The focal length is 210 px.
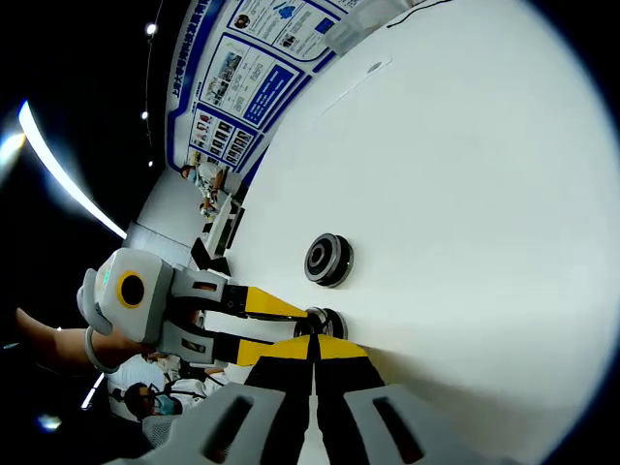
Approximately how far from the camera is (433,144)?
0.128 m

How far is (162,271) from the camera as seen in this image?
5.35 inches

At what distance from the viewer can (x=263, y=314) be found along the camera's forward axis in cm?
13.8

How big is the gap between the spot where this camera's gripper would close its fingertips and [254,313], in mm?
49

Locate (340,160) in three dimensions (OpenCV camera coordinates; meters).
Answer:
(0.034, -0.100, 0.244)

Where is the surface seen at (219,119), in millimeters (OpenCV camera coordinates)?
(-1325, -1692, 2313)

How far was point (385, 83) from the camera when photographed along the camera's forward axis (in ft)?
0.756

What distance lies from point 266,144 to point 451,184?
9.937 feet

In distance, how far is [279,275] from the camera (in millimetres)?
255

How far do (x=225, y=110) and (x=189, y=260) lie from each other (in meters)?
2.932

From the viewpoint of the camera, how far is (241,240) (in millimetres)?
533

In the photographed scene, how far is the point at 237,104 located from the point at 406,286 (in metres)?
2.805

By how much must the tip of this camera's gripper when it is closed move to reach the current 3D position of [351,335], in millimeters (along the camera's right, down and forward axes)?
(22, 4, 3)

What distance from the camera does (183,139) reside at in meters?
2.704

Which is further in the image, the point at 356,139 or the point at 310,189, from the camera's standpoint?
the point at 310,189

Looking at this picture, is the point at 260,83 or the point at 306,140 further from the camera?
the point at 260,83

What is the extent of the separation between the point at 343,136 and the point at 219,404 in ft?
1.017

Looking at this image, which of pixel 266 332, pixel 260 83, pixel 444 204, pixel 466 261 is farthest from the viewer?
pixel 260 83

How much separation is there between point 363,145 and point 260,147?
2984mm

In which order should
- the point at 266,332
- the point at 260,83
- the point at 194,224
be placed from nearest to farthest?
the point at 266,332, the point at 260,83, the point at 194,224

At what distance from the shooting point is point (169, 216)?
11.481 feet

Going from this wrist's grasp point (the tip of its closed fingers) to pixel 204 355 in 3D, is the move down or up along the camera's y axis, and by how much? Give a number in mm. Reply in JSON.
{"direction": "down", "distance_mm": 25}

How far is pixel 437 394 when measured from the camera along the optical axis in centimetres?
6.5

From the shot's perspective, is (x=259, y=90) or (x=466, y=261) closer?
(x=466, y=261)

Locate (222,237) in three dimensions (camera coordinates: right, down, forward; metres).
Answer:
(-0.982, -0.023, 2.061)

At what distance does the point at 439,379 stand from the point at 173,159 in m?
4.615

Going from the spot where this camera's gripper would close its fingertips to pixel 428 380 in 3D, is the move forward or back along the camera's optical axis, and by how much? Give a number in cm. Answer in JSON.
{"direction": "back", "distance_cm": 5.2}
